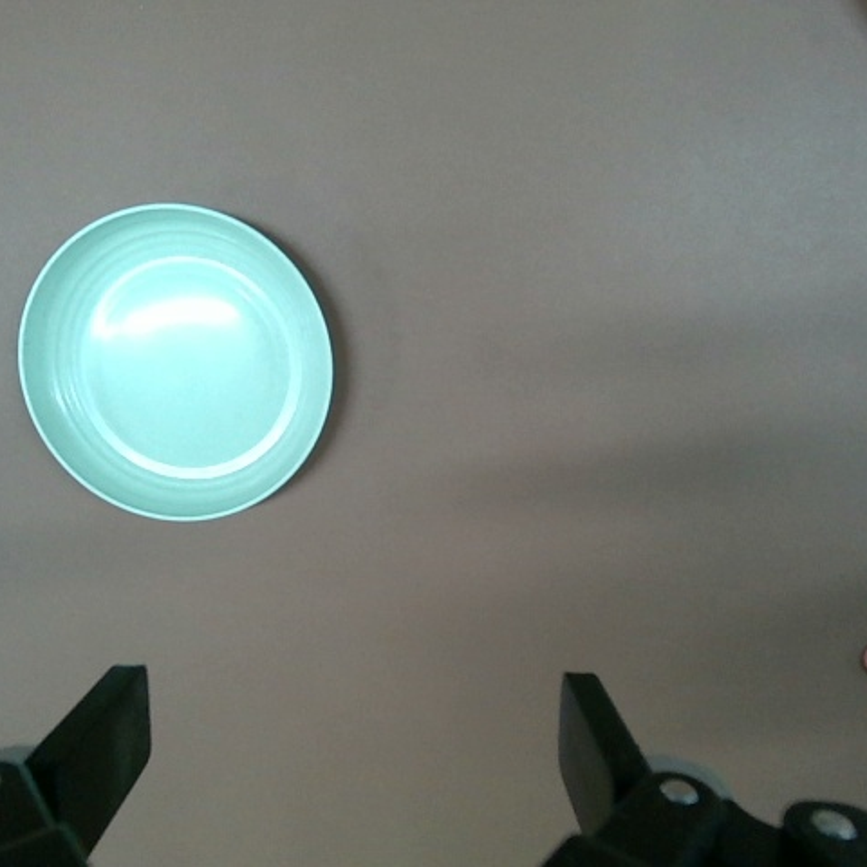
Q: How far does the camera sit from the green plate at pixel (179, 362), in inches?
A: 18.1 in
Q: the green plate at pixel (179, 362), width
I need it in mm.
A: 199 mm
